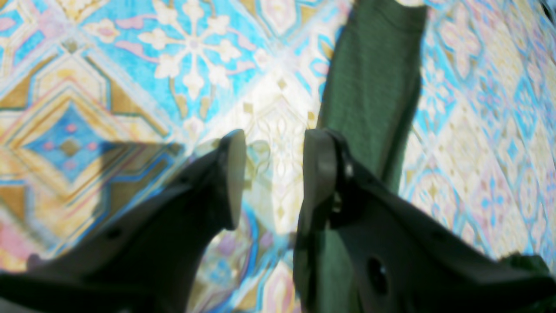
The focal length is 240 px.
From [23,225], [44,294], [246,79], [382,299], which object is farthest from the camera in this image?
[246,79]

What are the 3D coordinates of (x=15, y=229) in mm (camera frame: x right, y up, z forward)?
(-133, -35, 115)

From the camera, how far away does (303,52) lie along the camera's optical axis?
0.191 meters

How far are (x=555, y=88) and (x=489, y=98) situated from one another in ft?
0.847

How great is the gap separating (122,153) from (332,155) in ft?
0.395

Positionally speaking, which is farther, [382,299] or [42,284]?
[382,299]

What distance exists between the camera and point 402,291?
0.064 m

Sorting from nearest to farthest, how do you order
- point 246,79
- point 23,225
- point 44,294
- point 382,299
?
point 44,294 → point 382,299 → point 23,225 → point 246,79

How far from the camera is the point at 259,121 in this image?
0.566ft

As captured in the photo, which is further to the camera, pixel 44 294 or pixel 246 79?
pixel 246 79

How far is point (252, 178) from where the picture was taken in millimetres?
169

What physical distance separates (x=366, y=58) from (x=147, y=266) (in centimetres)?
23.2

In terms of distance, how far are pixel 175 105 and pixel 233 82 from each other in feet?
0.137

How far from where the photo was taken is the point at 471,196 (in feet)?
0.960

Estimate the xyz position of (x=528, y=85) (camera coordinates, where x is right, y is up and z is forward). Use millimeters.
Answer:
(396, 119, 373)

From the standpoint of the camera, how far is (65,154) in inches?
4.90

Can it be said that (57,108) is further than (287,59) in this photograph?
No

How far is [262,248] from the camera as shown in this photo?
170 millimetres

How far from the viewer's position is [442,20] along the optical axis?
10.93 inches

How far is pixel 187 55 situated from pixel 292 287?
7.09 inches

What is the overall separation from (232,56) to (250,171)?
0.267ft

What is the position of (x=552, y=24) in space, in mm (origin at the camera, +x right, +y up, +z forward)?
(531, 265, 448)

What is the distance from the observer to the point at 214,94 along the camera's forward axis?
15.9 centimetres
